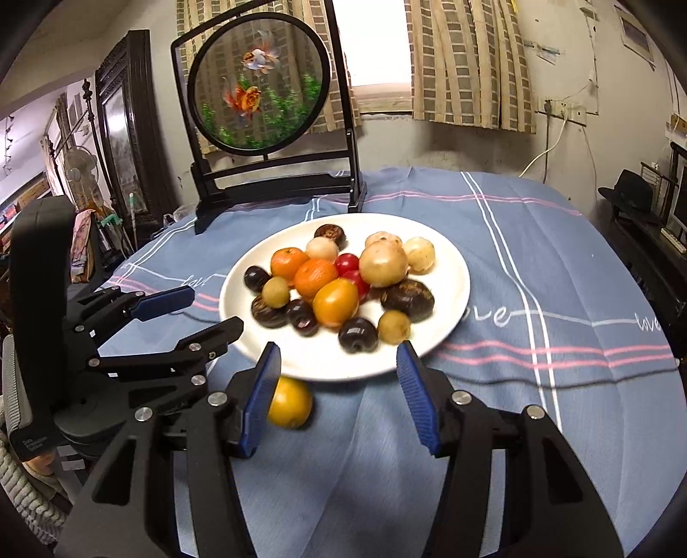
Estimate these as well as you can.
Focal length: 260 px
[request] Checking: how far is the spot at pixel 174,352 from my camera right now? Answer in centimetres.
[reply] About 11.7 centimeters
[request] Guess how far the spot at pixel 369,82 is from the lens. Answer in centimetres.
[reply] About 85.4 centimeters
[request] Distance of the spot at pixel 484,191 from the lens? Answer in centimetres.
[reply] About 42.0 centimeters
